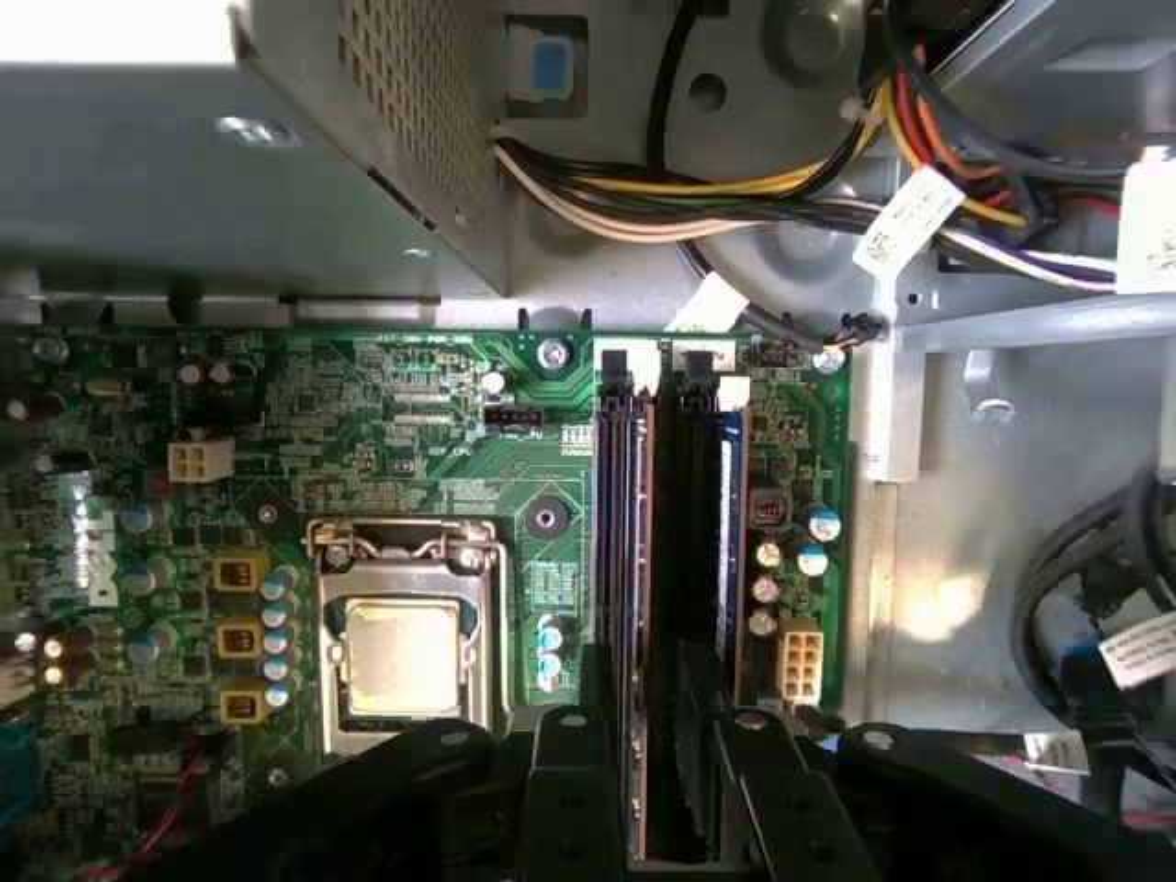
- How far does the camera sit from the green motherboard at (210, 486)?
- ~19.4 centimeters
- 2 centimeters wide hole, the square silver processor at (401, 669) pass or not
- No
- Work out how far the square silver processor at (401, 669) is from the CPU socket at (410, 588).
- ~2.3 centimeters
